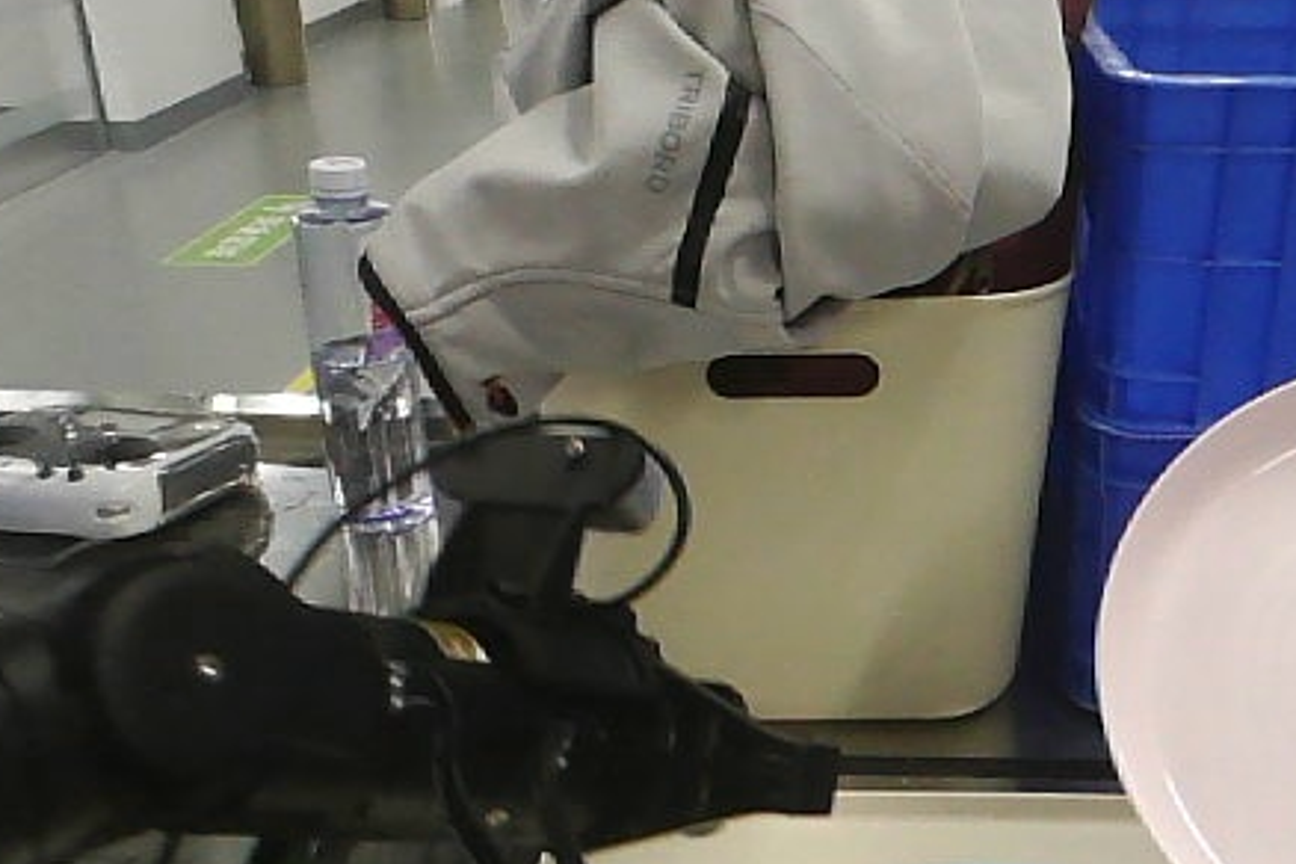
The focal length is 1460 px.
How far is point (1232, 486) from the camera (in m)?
0.43
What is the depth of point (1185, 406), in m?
0.66
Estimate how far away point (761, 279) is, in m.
0.54
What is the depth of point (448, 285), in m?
0.54
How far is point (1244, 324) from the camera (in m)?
0.65
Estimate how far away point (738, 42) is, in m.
0.52
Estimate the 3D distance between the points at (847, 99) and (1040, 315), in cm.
16.3
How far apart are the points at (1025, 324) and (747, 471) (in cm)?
14.3
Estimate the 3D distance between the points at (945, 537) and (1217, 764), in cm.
29.3
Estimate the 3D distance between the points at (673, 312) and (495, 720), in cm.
21.4
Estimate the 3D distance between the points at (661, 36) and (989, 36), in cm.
13.5
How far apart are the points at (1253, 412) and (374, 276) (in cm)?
32.8
